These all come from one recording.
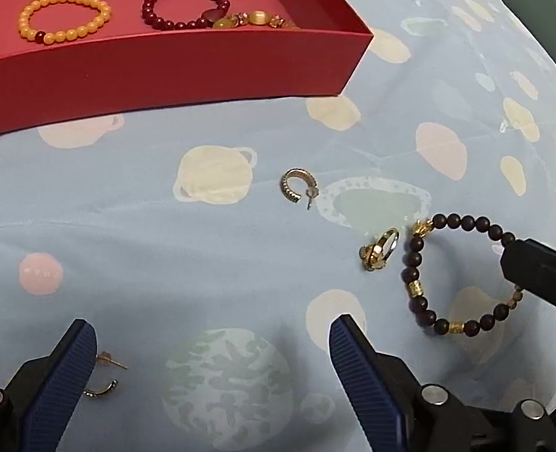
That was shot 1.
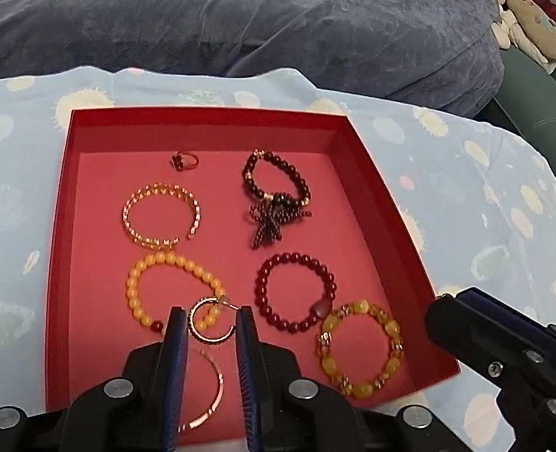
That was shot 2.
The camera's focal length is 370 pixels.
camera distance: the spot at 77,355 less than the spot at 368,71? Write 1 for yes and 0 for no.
1
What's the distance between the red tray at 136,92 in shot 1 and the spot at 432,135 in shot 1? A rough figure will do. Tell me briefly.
My estimate is 19 cm.
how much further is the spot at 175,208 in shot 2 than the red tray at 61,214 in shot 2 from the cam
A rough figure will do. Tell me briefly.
That's about 7 cm.
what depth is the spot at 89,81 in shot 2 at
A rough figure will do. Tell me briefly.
Somewhere near 34 cm.
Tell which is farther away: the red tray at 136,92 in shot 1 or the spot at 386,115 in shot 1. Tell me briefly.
Farther: the spot at 386,115 in shot 1
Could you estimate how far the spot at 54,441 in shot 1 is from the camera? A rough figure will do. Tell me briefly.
About 7 cm.
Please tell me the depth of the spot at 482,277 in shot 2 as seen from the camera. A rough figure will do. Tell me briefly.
34 cm.
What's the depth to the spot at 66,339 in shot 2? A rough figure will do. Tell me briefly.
Somewhere near 19 cm.
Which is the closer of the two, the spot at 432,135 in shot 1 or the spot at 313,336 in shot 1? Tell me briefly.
The spot at 313,336 in shot 1 is closest.
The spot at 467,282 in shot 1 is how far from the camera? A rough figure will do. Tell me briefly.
It's about 19 cm away.
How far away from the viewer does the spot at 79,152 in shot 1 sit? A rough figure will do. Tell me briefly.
I'd say 16 cm.
